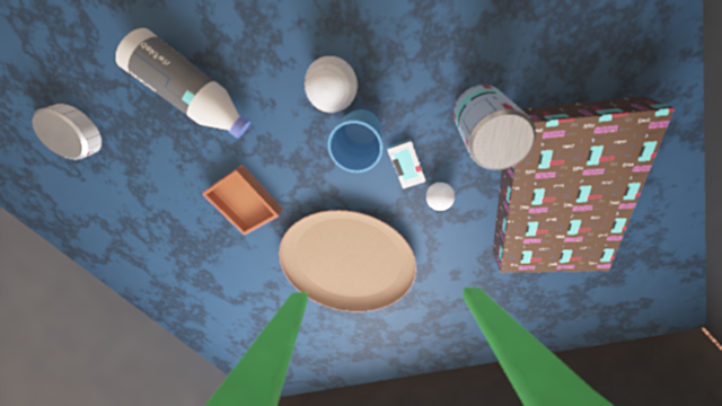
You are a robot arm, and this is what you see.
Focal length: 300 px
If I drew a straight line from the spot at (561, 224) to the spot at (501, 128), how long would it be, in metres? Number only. 0.22
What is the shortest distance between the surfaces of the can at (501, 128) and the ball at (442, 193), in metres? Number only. 0.08
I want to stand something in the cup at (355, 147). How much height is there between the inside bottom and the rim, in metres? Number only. 0.08
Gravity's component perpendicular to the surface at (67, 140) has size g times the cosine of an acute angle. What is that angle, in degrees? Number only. 0
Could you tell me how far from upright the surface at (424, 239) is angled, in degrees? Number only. 90
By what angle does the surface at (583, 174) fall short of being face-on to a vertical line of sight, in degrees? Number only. 0
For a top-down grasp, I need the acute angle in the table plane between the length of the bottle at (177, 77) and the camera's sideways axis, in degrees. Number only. 40
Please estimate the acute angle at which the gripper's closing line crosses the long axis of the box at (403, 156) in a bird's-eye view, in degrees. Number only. 68
